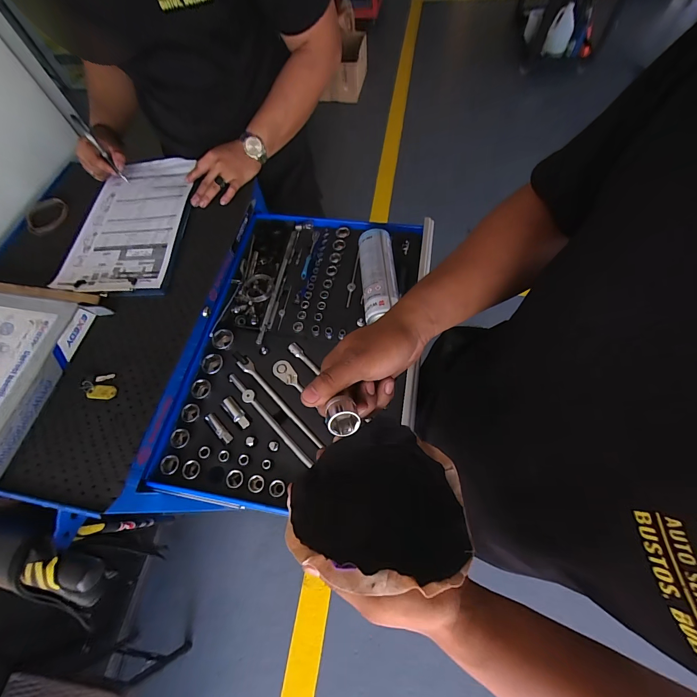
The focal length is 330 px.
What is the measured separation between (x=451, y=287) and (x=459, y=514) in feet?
0.722

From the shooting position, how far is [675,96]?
0.649 feet

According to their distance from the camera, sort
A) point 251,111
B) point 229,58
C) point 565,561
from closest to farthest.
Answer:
1. point 565,561
2. point 229,58
3. point 251,111

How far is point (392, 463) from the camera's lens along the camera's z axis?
0.319 meters

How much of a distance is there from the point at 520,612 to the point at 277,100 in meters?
0.818

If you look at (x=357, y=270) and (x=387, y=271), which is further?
(x=357, y=270)

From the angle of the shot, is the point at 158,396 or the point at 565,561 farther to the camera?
the point at 158,396

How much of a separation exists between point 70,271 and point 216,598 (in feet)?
3.890

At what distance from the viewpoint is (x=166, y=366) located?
1.740 ft

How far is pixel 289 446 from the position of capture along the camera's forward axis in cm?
54.1

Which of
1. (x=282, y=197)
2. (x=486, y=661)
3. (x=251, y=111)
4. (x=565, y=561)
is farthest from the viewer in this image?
(x=282, y=197)

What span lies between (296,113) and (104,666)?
5.321 feet

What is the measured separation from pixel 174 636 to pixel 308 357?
3.870ft

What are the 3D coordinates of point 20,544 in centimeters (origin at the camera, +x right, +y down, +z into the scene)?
(-45.2, 27.0, 45.1)

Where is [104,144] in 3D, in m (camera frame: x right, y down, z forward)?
(-0.526, -0.439, 0.705)

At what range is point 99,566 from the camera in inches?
17.73

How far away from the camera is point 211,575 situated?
119.0cm

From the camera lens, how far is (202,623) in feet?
3.736

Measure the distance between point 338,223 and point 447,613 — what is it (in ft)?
2.248

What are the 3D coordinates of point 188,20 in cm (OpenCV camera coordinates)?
(-25.5, -52.2, 52.1)

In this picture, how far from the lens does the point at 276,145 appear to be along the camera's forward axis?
2.290ft

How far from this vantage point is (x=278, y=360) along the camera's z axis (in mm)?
602
